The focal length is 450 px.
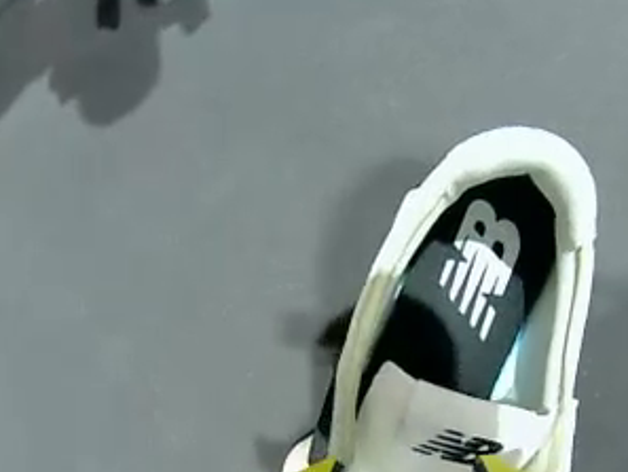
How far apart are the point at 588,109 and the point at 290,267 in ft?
0.661

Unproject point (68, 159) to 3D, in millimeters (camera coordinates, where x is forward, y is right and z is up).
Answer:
(289, -180, 60)

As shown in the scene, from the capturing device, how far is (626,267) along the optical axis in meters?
0.209

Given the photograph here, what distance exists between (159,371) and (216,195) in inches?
4.21

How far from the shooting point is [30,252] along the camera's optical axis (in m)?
0.282

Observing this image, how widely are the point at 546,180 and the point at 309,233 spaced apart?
0.148m

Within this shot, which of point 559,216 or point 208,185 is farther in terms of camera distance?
point 208,185

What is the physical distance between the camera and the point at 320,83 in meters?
0.262

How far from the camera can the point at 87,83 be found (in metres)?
0.300

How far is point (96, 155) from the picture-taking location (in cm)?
28.4

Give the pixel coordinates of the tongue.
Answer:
(428, 413)

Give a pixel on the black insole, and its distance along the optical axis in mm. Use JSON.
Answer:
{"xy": [474, 269], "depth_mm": 187}

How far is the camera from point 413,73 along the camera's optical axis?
253 mm

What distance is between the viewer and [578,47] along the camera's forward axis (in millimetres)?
238

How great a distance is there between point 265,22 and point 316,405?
24.1cm

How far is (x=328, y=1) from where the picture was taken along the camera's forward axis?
27.4 cm

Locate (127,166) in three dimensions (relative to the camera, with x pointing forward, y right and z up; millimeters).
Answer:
(277, -123, 48)

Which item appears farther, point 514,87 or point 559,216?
point 514,87

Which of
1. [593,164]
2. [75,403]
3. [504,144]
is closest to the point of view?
[504,144]
